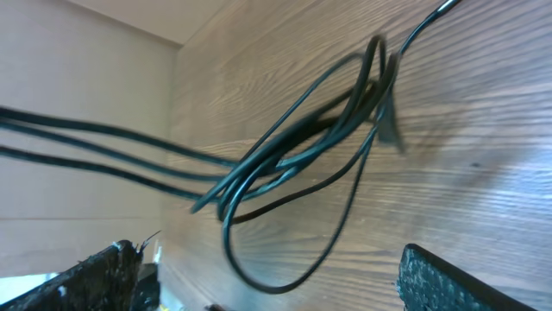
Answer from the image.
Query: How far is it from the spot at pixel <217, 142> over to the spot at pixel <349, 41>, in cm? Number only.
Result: 40.1
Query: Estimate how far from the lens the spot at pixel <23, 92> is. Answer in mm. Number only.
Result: 763
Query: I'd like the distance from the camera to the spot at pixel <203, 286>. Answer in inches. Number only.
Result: 26.5
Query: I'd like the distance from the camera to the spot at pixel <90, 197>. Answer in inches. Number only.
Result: 33.2
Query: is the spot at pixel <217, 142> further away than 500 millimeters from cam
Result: Yep.
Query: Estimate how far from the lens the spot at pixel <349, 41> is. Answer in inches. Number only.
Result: 15.6
